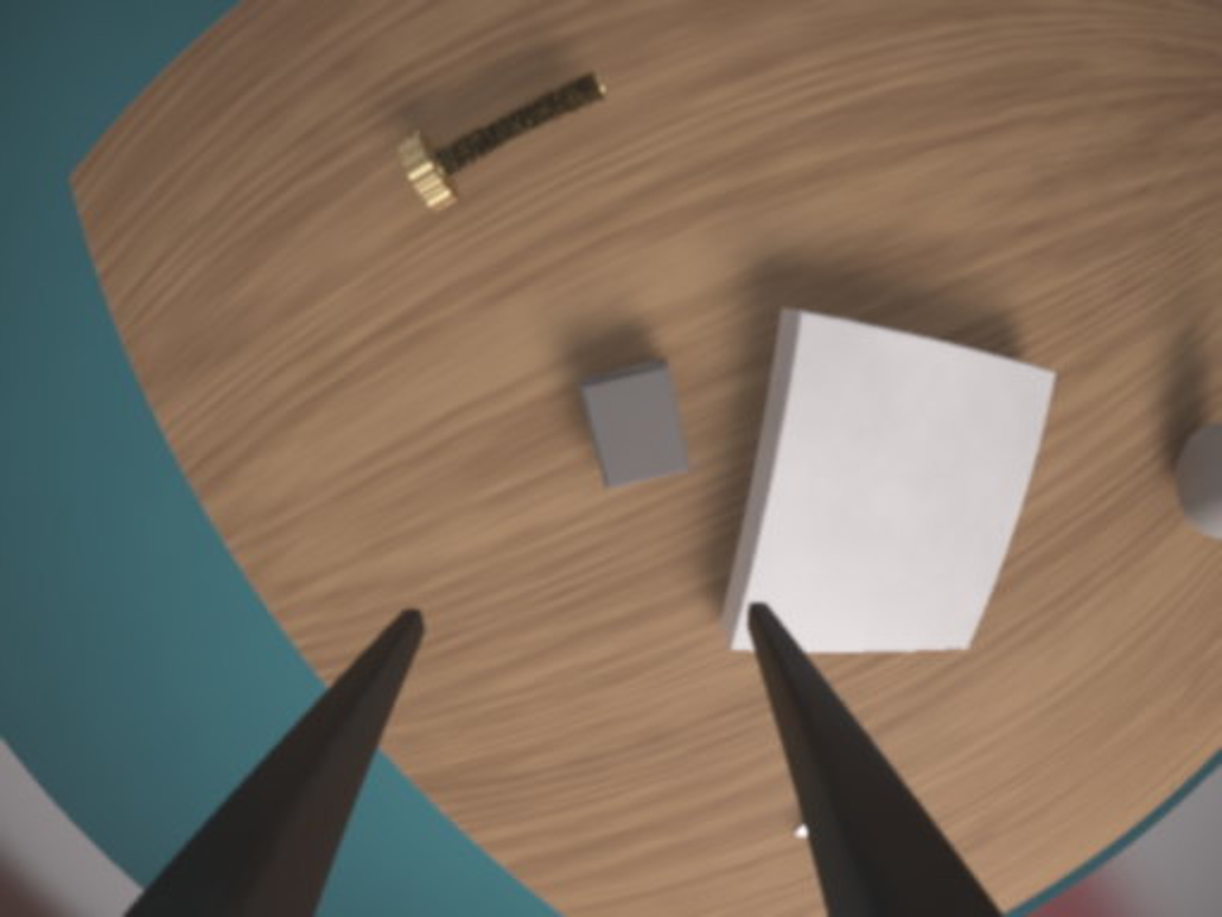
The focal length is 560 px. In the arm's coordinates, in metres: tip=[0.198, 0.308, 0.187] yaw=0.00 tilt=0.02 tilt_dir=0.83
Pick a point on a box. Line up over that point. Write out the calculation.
Box: pixel (884, 485)
Spot straight below the gripper: (592, 474)
Error right in the image ≈ 0.108 m
Error up in the image ≈ -0.002 m
Image right, in the arm's axes = (cos(yaw), sin(yaw)) = (cos(0.00), sin(0.00)) = (1.000, 0.000)
Image up, in the arm's axes = (-sin(yaw), cos(yaw)) = (0.000, 1.000)
Move = error right · image right + error up · image up = 0.108 · (1.000, 0.000) + (-0.002) · (0.000, 1.000) = (0.108, -0.002) m
Goal = tip + move = (0.198, 0.308) + (0.108, -0.002) = (0.306, 0.306) m
Length of the move = √(0.108² + (-0.002)²) = 0.108 m
Lined up already (within 0.02 m)? 0.108 ≥ 0.02, so no
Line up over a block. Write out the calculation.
Block: pixel (636, 423)
Spot straight below the gripper: (592, 474)
Error right in the image ≈ 0.016 m
Error up in the image ≈ 0.022 m
Image right, in the arm's axes = (cos(yaw), sin(yaw)) = (cos(0.00), sin(0.00)) = (1.000, 0.000)
Image up, in the arm's axes = (-sin(yaw), cos(yaw)) = (0.000, 1.000)
Move = error right · image right + error up · image up = 0.016 · (1.000, 0.000) + 0.022 · (0.000, 1.000) = (0.016, 0.022) m
Goal = tip + move = (0.198, 0.308) + (0.016, 0.022) = (0.214, 0.330) m
Length of the move = √(0.016² + 0.022²) = 0.027 m
Lined up already (within 0.02 m)? 0.027 ≥ 0.02, so no
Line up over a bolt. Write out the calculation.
Bolt: pixel (480, 142)
Spot straight below the gripper: (592, 474)
Error right in the image ≈ -0.031 m
Error up in the image ≈ 0.120 m
Image right, in the arm's axes = (cos(yaw), sin(yaw)) = (cos(0.00), sin(0.00)) = (1.000, 0.000)
Image up, in the arm's axes = (-sin(yaw), cos(yaw)) = (0.000, 1.000)
Move = error right · image right + error up · image up = -0.031 · (1.000, 0.000) + 0.120 · (0.000, 1.000) = (-0.031, 0.120) m
Goal = tip + move = (0.198, 0.308) + (-0.031, 0.120) = (0.167, 0.428) m
Length of the move = √((-0.031)² + 0.120²) = 0.124 m
Lined up already (within 0.02 m)? 0.124 ≥ 0.02, so no
